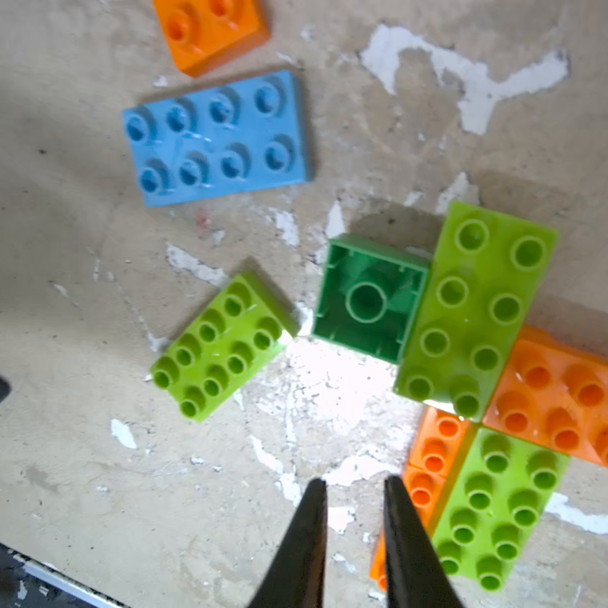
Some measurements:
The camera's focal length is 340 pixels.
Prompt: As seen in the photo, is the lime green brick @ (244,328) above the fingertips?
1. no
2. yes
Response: 2.

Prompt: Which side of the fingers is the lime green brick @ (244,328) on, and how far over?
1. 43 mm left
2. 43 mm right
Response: 1.

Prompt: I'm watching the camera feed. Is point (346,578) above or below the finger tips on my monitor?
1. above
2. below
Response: 2.

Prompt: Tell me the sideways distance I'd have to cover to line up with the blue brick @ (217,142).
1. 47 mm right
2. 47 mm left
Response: 2.

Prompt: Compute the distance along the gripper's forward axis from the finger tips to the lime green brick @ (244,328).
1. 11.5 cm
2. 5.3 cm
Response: 2.

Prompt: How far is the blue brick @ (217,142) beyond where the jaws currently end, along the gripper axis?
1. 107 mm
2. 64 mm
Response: 2.

